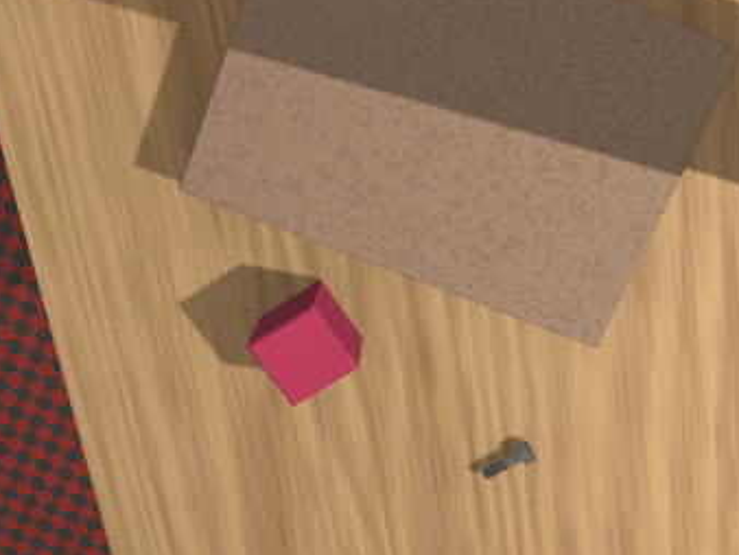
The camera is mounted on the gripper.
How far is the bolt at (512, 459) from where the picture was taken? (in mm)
449 mm

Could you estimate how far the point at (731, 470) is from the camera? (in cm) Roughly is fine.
45 cm

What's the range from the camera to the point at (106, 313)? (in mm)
444 mm

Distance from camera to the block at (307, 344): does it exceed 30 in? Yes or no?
No

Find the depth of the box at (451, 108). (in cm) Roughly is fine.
39 cm

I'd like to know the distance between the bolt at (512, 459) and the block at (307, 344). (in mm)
110 mm

